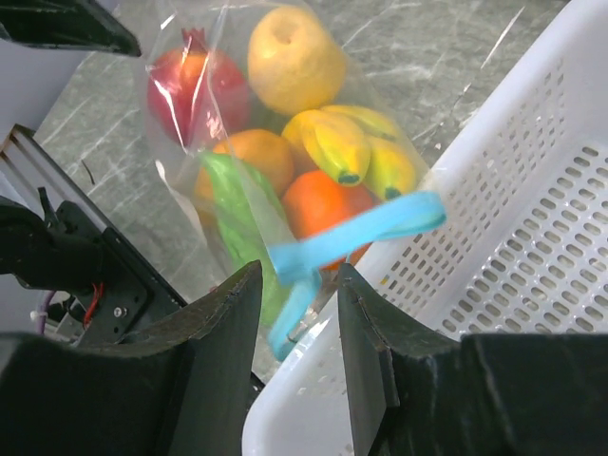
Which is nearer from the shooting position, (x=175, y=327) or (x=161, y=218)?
(x=175, y=327)

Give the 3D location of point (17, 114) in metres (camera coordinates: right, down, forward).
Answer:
(-0.440, -0.167, 0.554)

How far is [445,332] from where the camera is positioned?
0.922 feet

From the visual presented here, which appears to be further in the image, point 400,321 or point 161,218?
point 161,218

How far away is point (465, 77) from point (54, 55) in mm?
566

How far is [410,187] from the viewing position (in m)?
0.202

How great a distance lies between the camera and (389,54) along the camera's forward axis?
0.351 m

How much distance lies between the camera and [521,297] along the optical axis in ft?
0.876

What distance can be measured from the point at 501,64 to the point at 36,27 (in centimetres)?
33.8

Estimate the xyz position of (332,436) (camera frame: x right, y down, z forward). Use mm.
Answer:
(15, 153, 271)

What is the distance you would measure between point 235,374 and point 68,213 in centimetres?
46.0

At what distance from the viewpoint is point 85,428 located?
4.2 cm

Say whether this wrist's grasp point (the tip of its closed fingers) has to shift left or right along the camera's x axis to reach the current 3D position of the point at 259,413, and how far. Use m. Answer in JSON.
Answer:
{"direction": "left", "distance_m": 0.024}

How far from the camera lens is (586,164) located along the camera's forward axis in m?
0.270

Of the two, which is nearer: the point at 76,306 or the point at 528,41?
the point at 528,41

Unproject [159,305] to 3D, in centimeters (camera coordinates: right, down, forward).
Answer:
(-15.8, 8.2, 38.8)

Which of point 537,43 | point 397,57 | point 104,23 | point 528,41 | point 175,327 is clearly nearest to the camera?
point 175,327

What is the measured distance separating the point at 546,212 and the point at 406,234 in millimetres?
154

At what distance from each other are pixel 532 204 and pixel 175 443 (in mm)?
289

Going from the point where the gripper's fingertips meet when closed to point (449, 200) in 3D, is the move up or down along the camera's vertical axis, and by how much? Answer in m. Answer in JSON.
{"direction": "up", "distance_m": 0.033}

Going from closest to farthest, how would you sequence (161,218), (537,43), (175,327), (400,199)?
(175,327) → (400,199) → (537,43) → (161,218)

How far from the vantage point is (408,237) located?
20.5 cm

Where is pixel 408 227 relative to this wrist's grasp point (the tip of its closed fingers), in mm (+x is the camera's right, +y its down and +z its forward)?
(52, -18, 31)

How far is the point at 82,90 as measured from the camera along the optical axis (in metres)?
0.524

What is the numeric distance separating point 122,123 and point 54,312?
0.802 ft

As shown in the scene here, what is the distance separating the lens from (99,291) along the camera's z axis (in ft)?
1.348

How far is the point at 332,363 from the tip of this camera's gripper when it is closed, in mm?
101
